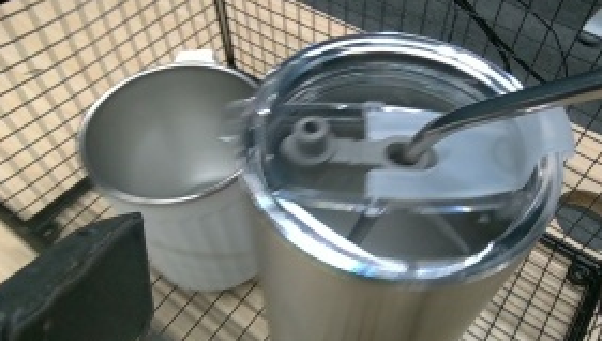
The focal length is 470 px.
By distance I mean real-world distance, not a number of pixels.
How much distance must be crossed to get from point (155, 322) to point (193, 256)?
2.99 inches

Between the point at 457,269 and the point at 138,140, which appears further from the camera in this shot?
the point at 138,140

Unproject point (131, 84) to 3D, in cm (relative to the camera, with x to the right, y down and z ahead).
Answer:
(-8.1, -4.1, 23.1)

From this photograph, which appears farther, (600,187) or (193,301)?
(600,187)

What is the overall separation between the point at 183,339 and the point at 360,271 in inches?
7.54

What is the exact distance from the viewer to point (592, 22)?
145.6cm

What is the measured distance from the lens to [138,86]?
23.4 centimetres

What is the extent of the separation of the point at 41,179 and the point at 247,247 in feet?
0.636

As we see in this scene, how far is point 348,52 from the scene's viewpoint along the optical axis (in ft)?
0.481

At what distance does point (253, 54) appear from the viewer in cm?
43.1

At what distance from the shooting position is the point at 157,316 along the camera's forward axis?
27.5cm

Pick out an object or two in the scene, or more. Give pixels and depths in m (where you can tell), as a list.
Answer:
- steel tumbler (382, 262)
- smaller open cup (161, 170): 0.263 m

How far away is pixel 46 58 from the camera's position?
43.5cm

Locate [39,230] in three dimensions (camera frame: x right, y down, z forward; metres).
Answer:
(-0.167, 0.039, 0.306)

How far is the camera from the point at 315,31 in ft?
1.468

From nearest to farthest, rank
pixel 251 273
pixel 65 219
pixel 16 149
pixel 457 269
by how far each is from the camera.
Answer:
pixel 457 269 < pixel 251 273 < pixel 65 219 < pixel 16 149

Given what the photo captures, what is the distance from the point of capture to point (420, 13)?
1.367m

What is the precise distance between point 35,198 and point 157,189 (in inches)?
5.14
